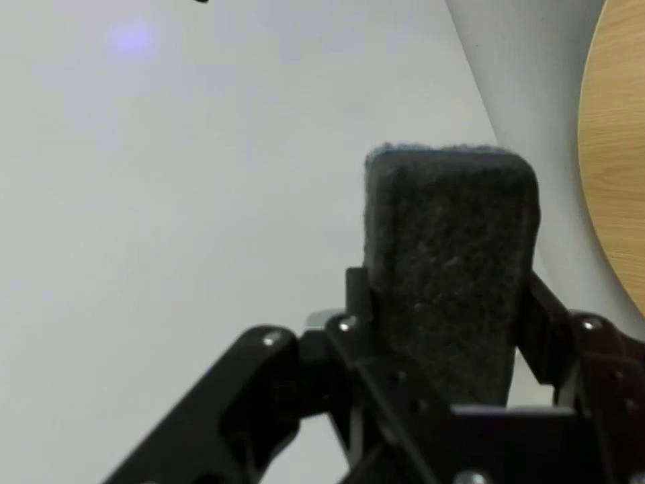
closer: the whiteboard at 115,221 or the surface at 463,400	the surface at 463,400
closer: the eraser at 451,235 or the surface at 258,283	the eraser at 451,235
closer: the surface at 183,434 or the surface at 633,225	the surface at 183,434
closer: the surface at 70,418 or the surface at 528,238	the surface at 528,238
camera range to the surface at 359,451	10.4 cm
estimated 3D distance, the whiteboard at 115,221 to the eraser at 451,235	31.8 cm
